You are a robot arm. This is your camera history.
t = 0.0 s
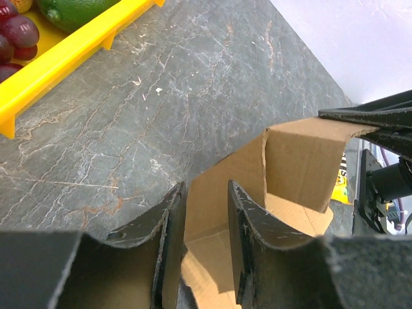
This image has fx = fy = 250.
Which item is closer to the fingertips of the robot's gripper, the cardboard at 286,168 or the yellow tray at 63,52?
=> the cardboard
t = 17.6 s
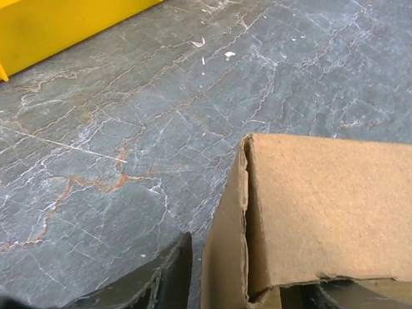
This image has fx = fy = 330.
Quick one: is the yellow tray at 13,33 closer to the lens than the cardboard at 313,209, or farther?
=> farther
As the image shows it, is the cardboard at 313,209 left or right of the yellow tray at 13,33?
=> right
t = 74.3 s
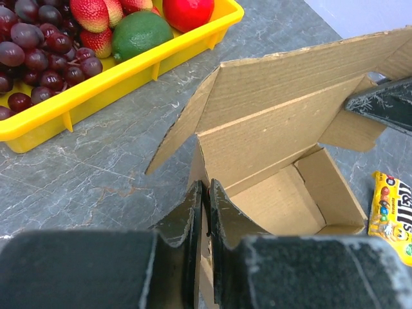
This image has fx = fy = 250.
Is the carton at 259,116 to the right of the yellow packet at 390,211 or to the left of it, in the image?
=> left
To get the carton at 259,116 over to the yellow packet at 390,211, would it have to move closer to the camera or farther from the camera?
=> farther
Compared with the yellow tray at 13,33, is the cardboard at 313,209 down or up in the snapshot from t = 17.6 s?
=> down
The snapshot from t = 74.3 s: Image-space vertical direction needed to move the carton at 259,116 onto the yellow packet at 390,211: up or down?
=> down
